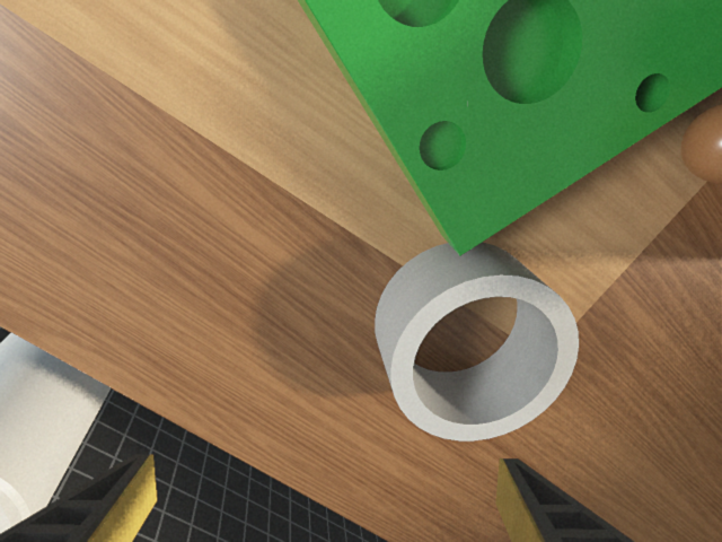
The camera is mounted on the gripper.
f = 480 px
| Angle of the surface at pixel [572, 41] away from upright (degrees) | 0 |
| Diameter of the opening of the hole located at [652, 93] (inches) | 0.7 |
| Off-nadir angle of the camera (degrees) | 24 |
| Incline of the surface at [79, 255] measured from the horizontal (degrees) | 0 |
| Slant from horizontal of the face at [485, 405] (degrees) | 90 |
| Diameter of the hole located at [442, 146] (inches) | 0.8 |
